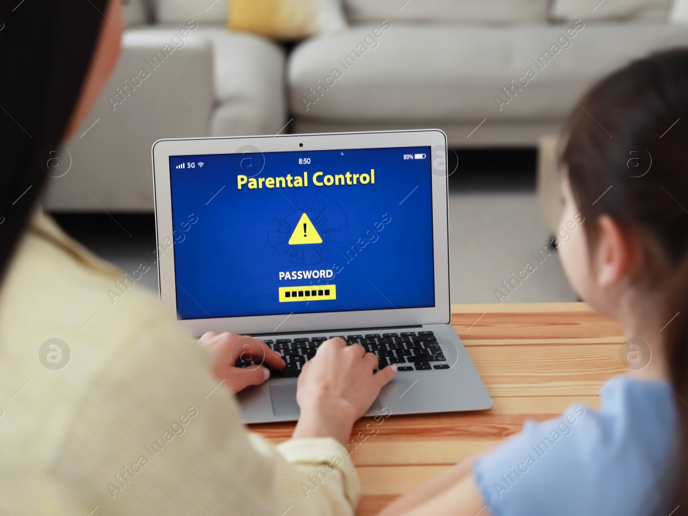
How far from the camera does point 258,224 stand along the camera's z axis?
37.5 inches

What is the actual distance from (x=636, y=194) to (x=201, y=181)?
605mm

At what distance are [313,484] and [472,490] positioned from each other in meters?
0.14

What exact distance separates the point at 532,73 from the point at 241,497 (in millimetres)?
2751

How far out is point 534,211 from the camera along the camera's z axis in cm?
300

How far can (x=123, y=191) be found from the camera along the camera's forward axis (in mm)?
2501

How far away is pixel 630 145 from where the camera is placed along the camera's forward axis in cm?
51

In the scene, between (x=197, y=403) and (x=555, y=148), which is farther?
(x=555, y=148)

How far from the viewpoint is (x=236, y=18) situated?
333 centimetres

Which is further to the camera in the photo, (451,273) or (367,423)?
(451,273)

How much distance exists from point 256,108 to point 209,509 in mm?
2361

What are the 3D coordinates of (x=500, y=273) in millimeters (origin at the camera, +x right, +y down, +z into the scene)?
(551, 56, 2454)

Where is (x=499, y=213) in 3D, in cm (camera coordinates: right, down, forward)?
(66, -19, 296)

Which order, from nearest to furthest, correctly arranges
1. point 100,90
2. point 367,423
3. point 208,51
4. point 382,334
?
1. point 100,90
2. point 367,423
3. point 382,334
4. point 208,51

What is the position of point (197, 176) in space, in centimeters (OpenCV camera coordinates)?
(-20, -11, 96)

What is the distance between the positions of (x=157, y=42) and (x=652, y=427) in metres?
2.17

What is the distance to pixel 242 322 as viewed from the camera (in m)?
0.96

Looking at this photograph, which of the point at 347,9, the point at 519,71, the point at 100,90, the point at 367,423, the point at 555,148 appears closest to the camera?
the point at 100,90

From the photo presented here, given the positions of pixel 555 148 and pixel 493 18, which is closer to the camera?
pixel 555 148

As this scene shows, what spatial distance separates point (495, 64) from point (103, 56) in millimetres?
2728

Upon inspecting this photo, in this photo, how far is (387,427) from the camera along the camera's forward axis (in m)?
0.76

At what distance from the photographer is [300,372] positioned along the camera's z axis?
85 cm

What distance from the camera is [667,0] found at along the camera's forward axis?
3.33 m
